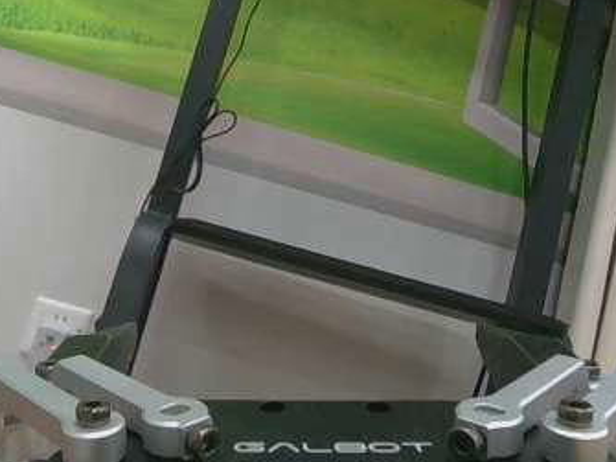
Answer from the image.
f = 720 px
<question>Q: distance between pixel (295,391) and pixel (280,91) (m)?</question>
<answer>0.450 meters.</answer>
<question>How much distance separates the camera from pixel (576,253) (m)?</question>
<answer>1.078 meters.</answer>
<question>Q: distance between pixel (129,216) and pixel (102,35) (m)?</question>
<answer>0.276 meters.</answer>
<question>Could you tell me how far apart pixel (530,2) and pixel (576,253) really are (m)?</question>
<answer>0.414 meters.</answer>
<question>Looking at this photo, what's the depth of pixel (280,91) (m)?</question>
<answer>1.088 meters.</answer>
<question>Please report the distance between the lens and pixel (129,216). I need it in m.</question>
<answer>1.049 meters.</answer>
